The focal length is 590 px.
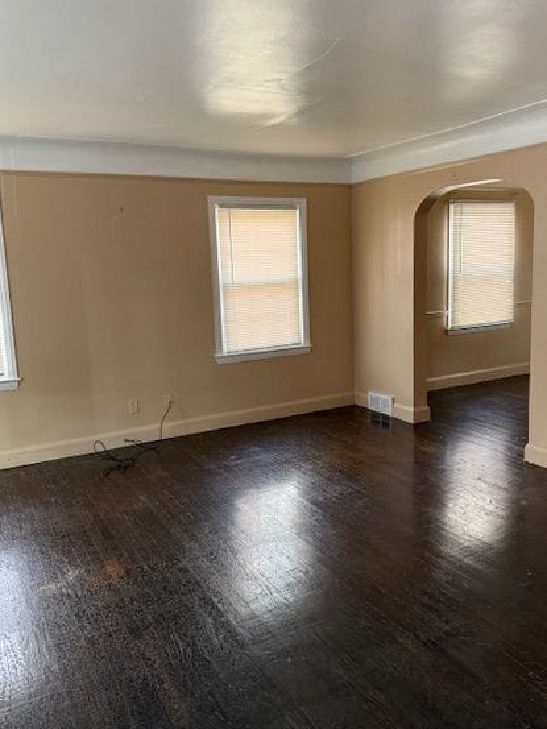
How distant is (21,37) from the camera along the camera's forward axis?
7.85ft

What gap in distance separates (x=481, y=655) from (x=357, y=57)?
266cm

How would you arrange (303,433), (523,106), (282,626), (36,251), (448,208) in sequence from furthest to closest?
(448,208) → (303,433) → (36,251) → (523,106) → (282,626)

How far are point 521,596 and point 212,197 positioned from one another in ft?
13.0

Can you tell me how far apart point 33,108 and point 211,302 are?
7.46 ft

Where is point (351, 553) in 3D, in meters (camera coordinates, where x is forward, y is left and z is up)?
(3.22, -0.42, -1.03)

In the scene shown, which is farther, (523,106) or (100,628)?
(523,106)

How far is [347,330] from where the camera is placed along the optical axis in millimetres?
6210

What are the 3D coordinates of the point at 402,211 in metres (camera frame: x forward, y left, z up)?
(5.38, -1.20, 1.42)

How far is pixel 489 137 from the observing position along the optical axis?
4379 mm

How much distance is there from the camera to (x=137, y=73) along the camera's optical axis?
2879 mm

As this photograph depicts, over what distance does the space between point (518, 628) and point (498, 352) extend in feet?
16.9

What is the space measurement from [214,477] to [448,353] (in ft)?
11.9

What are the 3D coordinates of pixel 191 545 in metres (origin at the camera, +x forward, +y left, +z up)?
(3.40, 0.47, -1.03)

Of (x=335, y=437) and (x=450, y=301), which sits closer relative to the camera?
(x=335, y=437)

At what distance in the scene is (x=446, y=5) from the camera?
2.16 metres

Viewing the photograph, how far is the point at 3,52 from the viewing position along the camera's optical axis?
255cm

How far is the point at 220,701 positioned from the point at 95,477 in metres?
2.61

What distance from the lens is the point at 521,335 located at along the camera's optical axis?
7.33m

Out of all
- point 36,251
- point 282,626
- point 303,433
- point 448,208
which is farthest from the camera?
point 448,208

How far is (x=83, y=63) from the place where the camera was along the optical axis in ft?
8.97

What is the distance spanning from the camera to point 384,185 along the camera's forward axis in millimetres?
5556

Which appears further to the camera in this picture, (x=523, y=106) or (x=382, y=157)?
(x=382, y=157)
